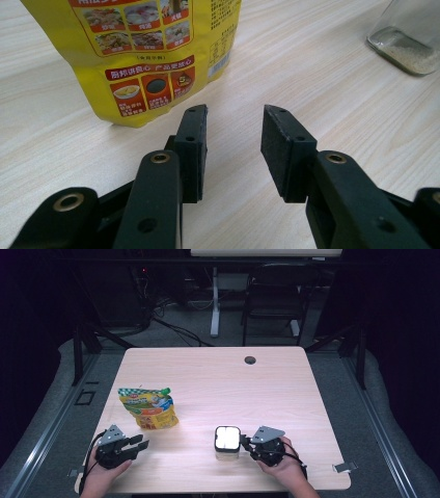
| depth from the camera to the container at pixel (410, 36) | 220 mm |
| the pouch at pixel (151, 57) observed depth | 126 mm |
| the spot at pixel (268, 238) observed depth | 132 mm |
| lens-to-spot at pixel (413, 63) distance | 224 mm |
